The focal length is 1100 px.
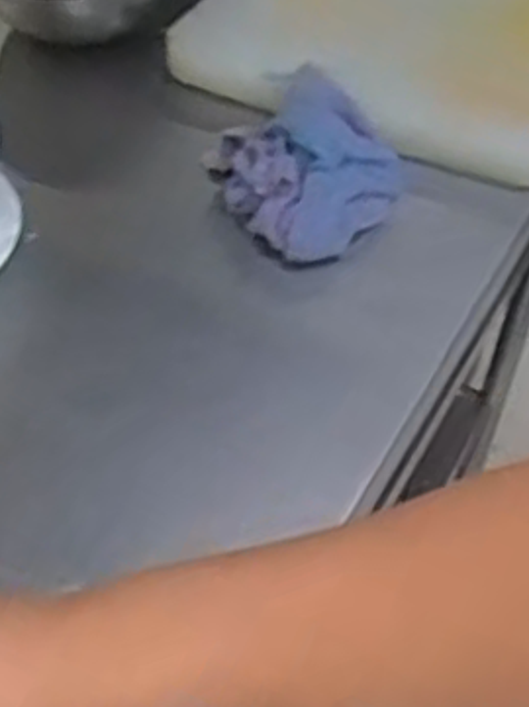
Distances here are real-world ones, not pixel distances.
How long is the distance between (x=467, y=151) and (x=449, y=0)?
0.672ft

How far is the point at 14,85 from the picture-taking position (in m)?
0.922

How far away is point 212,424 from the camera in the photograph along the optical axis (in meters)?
0.704

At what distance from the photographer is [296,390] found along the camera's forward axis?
736 mm

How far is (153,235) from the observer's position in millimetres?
846

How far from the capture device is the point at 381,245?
81.4 cm

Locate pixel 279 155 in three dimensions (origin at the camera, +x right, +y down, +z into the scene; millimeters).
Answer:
(10, -146, 823)

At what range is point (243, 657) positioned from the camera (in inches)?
12.82

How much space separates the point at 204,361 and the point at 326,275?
4.52 inches

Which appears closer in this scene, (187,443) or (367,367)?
(187,443)

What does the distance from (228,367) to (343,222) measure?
15.4 centimetres

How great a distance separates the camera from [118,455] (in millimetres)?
681

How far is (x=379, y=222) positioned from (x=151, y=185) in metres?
0.191

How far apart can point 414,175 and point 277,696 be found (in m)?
0.592

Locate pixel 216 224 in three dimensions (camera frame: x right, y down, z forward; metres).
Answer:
(-0.037, -0.097, 0.831)

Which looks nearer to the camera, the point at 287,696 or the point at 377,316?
the point at 287,696

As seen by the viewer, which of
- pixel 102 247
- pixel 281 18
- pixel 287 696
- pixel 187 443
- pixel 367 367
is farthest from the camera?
pixel 281 18

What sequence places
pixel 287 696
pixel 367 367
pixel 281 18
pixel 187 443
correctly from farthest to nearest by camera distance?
pixel 281 18 > pixel 367 367 > pixel 187 443 > pixel 287 696

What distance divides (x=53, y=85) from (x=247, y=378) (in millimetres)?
367

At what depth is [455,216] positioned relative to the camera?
33.20 inches

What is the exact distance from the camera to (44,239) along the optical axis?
84.9cm

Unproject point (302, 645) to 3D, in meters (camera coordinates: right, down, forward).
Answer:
(0.012, 0.089, 0.329)

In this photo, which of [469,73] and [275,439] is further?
[469,73]
